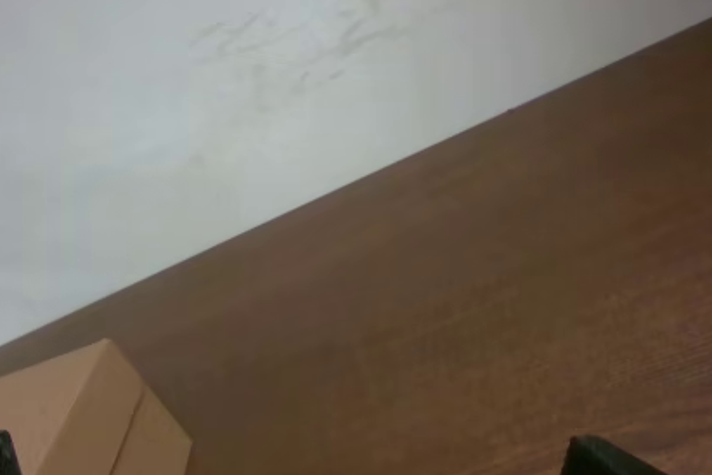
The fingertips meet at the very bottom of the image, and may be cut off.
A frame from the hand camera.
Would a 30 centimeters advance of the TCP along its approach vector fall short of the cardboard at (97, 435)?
No.

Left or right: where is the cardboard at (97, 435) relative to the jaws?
Left.

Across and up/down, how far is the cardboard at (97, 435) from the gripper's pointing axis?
10.4 centimeters to the left; 13.9 centimeters down.

